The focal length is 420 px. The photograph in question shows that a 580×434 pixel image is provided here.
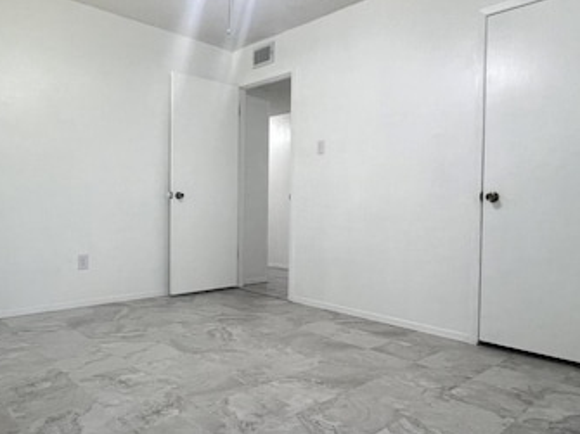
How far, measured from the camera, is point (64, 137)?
3286mm

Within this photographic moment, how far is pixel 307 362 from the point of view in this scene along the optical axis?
234cm

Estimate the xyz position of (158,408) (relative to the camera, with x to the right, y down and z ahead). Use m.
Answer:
(-0.56, 0.81, 1.74)

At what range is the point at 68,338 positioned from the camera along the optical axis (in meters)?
2.60

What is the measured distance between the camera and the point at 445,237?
9.53 feet

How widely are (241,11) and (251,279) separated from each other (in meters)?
2.69

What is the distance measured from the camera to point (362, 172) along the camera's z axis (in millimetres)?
3341

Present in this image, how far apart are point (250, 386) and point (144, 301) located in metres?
2.00

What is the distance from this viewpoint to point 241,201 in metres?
4.50

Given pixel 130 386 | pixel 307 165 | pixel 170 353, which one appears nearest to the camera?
pixel 130 386

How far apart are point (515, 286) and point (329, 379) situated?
4.33 feet

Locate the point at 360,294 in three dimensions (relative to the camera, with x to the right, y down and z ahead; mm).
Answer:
(542, 618, 3353)

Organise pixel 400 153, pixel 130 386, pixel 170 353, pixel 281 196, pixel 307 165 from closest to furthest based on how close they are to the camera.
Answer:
pixel 130 386 < pixel 170 353 < pixel 400 153 < pixel 307 165 < pixel 281 196

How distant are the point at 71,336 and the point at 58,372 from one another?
24.4 inches

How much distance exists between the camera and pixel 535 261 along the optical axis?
2.55m

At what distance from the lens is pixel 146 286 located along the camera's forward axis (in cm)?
380

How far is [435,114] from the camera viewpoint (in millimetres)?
2948

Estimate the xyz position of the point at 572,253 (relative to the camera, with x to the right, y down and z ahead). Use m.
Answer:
(1.55, 0.21, 2.44)

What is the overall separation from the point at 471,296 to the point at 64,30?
3.60 meters

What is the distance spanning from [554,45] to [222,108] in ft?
9.22

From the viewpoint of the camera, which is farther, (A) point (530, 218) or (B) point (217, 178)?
(B) point (217, 178)

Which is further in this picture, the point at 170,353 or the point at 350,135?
the point at 350,135
